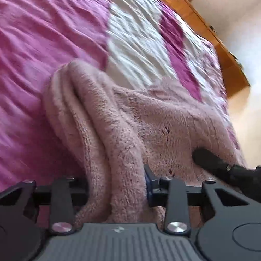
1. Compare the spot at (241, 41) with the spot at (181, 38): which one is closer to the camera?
the spot at (181, 38)
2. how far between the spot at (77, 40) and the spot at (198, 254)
13.5 inches
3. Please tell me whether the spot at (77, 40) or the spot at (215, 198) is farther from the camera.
the spot at (77, 40)
